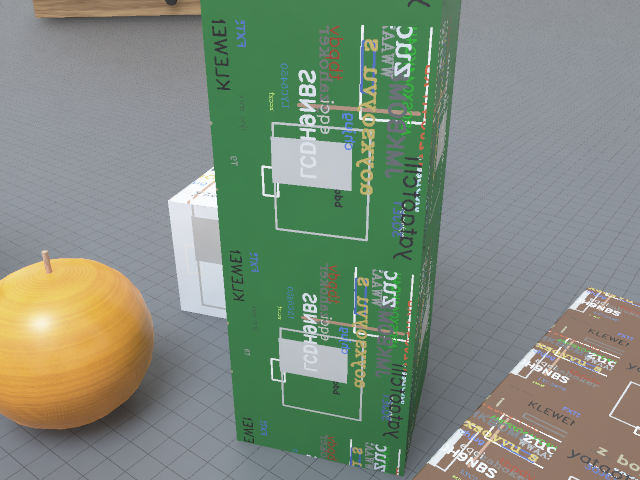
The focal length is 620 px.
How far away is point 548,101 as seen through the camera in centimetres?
80.9

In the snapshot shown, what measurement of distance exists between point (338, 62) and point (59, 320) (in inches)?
6.06

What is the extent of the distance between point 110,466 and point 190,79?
74.6 centimetres

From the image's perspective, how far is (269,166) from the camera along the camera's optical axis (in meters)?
0.215

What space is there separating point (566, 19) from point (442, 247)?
4.148 feet

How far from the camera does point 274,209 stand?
22.2cm

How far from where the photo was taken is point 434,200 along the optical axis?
0.781 feet

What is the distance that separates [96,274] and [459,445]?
6.70 inches

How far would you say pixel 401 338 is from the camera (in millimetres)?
231

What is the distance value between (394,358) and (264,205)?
0.076m

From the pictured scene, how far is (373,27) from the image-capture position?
185mm

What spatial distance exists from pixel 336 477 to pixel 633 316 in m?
0.143

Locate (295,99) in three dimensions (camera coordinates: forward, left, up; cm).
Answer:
(20.2, 0.8, 4.5)

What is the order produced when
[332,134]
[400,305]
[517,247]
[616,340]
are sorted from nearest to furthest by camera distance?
[332,134] → [400,305] → [616,340] → [517,247]

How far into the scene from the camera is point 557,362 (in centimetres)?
23.7

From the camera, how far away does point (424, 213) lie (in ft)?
0.678

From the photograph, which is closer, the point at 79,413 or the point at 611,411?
the point at 611,411

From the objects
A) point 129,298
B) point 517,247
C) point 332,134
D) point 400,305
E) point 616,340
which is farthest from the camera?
point 517,247

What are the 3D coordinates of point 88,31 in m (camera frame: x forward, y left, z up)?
(1.336, 0.496, 0.447)

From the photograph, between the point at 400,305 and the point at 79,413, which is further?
the point at 79,413

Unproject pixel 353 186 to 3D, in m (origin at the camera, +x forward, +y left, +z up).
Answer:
(0.209, -0.011, 0.018)

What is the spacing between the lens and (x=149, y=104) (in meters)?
0.800

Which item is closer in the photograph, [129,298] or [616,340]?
[616,340]
